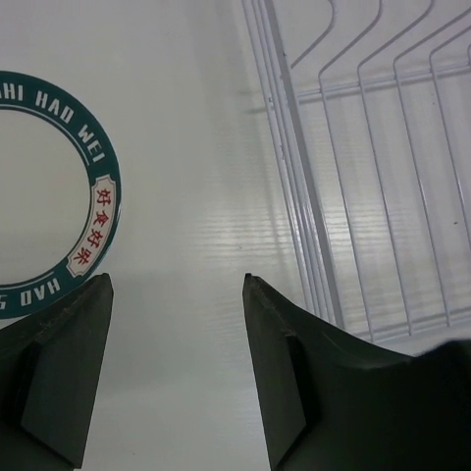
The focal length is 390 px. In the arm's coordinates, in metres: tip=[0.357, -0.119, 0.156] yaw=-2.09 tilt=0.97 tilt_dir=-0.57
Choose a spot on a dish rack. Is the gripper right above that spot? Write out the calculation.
Dish rack: at (382, 90)
Going straight down, the gripper lands at: (171, 278)
Offset right in the image ≈ 0.174 m
Offset up in the image ≈ 0.150 m
Image right, in the arm's axes = (cos(yaw), sin(yaw)) = (cos(-2.09), sin(-2.09)) = (-0.496, -0.868)
Image up, in the arm's axes = (-sin(yaw), cos(yaw)) = (0.868, -0.496)
Move = offset right × image right + offset up × image up = 0.174 × (-0.496, -0.868) + 0.150 × (0.868, -0.496) = (0.044, -0.225) m
Target = tip + move = (0.357, -0.119) + (0.044, -0.225) = (0.401, -0.344) m
Length of the move = √(0.044² + (-0.225)²) = 0.229 m
Lined up (within 0.02 m)? 0.229 ≥ 0.02, so no
